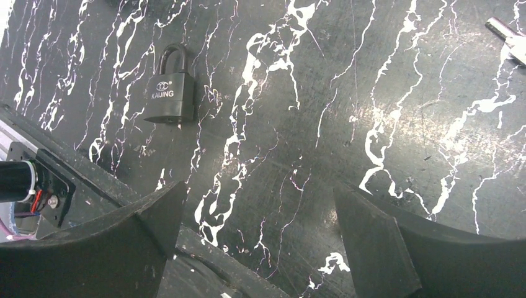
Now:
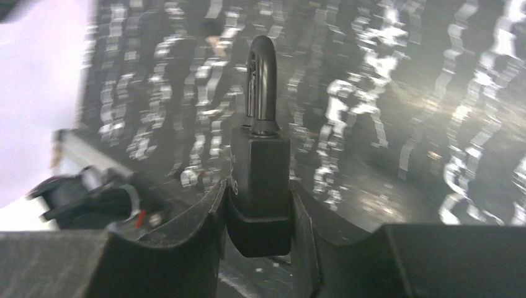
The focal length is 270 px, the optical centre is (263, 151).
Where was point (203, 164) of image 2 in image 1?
[110, 135]
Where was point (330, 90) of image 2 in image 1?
[244, 44]
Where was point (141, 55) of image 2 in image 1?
[59, 13]
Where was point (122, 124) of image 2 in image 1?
[31, 92]
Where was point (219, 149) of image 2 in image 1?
[125, 118]
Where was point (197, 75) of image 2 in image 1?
[112, 33]
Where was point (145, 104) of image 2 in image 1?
[60, 68]
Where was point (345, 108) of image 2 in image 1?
[260, 65]
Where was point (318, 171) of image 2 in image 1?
[226, 141]
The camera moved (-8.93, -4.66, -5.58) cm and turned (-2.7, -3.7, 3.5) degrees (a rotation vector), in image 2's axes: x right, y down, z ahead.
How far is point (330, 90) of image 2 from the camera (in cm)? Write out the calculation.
Match in image 1: (244, 44)
Lens distortion: small
With the camera's turn undone = (244, 44) rotated by (2.7, 3.7, -3.5) degrees = (254, 30)
Disparity in x = 254 − 330 = -76 px
Pixels from centre = 254 − 263 = -9 px
Depth = (focal length × move right − pixels from centre × move ahead) / disparity = (270 × (-8.93) − (-9) × (-5.58)) / (-76) = (-2411.1 − 50.22) / (-76) = -2461.32 / (-76) = 32.4 cm
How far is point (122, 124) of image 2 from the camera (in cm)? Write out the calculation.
Match in image 1: (31, 92)
Lens distortion: small
With the camera's turn undone = (31, 92) rotated by (2.7, 3.7, -3.5) degrees = (54, 95)
Disparity in x = 54 − 122 = -68 px
Pixels from centre = 54 − 263 = -209 px
Depth = (focal length × move right − pixels from centre × move ahead) / disparity = (270 × (-8.93) − (-209) × (-5.58)) / (-68) = (-2411.1 − 1166.22) / (-68) = -3577.32 / (-68) = 52.6 cm
